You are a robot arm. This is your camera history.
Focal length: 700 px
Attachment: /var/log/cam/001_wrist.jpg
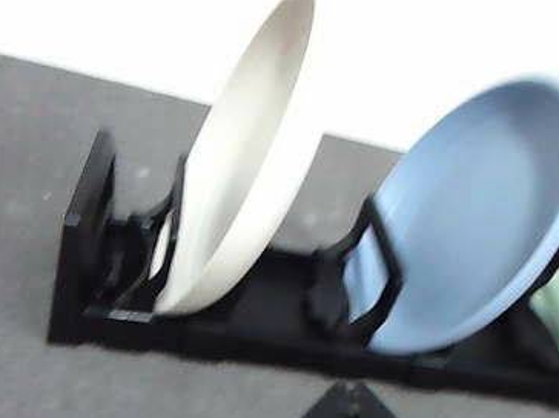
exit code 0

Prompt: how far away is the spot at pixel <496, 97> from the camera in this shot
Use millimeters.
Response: 468 millimetres

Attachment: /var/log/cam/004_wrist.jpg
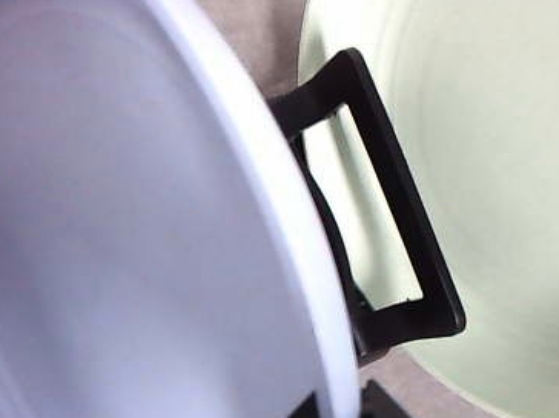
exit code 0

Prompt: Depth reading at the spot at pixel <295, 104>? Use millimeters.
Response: 269 millimetres

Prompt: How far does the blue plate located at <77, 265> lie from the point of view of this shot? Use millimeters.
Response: 176 millimetres

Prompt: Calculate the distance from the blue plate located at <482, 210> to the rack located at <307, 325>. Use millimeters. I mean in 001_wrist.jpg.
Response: 136 millimetres

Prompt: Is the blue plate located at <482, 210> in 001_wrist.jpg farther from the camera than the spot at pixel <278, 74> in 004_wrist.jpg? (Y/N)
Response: Y

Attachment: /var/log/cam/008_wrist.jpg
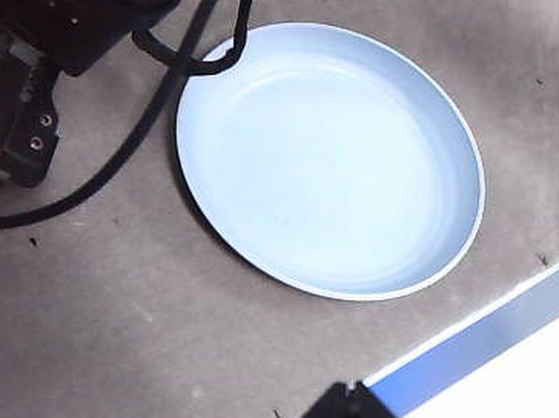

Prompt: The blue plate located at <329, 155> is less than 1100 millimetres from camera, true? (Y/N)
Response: Y

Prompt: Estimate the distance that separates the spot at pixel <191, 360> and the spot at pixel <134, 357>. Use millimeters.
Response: 28 millimetres

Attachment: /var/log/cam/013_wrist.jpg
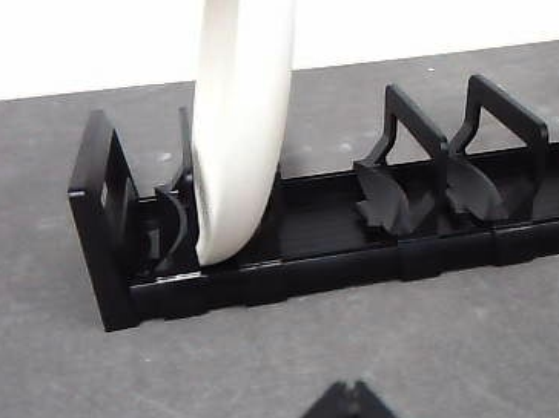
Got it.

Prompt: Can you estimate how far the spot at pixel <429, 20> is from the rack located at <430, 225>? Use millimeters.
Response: 433 millimetres

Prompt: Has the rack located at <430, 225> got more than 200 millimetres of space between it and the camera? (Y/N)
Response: Y

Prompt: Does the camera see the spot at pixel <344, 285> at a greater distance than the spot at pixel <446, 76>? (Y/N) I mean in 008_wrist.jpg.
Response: N

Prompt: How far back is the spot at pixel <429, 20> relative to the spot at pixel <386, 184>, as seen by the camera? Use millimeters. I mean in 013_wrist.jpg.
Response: 321 millimetres

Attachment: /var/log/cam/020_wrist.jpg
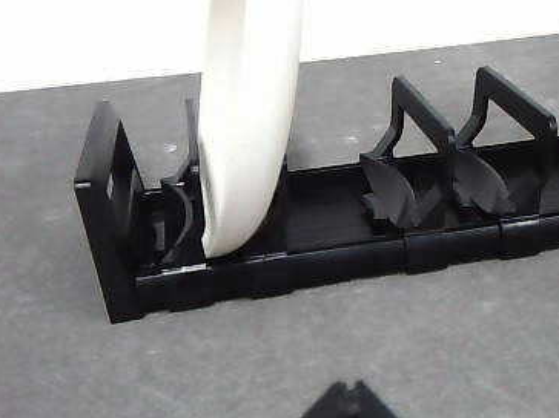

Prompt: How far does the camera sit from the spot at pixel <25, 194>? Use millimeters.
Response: 505 millimetres

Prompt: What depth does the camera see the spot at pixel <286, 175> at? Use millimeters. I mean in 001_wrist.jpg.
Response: 314 millimetres

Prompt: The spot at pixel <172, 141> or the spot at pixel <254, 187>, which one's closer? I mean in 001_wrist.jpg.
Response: the spot at pixel <254, 187>

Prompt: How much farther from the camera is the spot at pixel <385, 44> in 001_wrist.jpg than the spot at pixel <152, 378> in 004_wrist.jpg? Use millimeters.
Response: 582 millimetres

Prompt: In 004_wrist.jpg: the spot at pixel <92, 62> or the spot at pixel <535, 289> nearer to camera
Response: the spot at pixel <92, 62>

